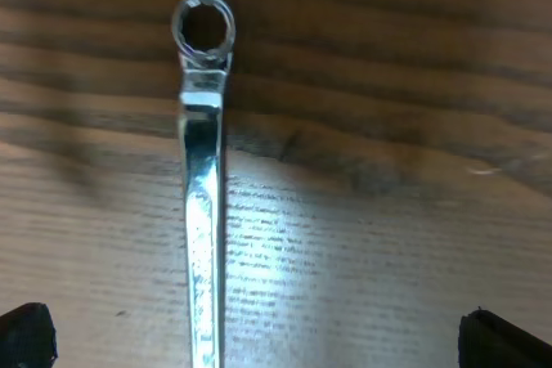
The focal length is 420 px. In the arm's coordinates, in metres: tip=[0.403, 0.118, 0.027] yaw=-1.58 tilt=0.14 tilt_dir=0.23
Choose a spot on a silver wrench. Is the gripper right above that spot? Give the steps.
Silver wrench: pixel (205, 64)
Going straight down, the gripper lands at: (257, 253)
Offset right in the image ≈ -0.014 m
Offset up in the image ≈ 0.057 m
Image right, in the arm's axes = (cos(yaw), sin(yaw)) = (cos(-1.58), sin(-1.58)) = (-0.009, -1.000)
Image up, in the arm's axes = (-sin(yaw), cos(yaw)) = (1.000, -0.009)
Move = offset right × image right + offset up × image up = -0.014 × (-0.009, -1.000) + 0.057 × (1.000, -0.009) = (0.057, 0.013) m
Goal = tip + move = (0.403, 0.118) + (0.057, 0.013) = (0.460, 0.131) m
Length of the move = √(0.057² + 0.013²) = 0.058 m
Lined up (within 0.02 m)? 0.058 ≥ 0.02, so no
